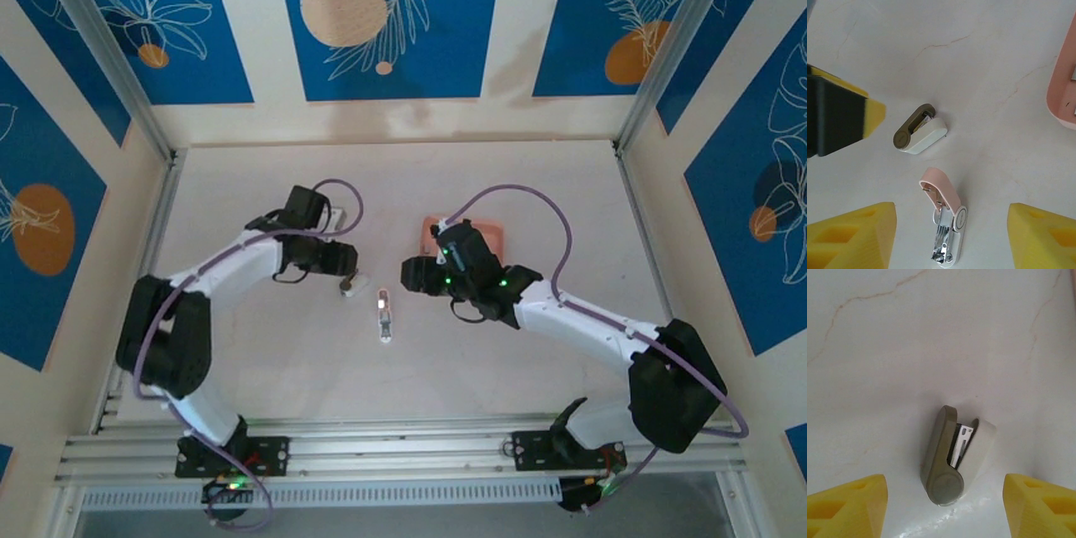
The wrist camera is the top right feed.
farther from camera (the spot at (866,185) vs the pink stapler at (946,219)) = spot at (866,185)
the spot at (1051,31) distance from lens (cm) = 23.4
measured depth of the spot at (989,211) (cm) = 22.2
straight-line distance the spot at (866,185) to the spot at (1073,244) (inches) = 11.6
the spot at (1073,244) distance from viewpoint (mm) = 68
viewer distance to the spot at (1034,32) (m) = 0.243
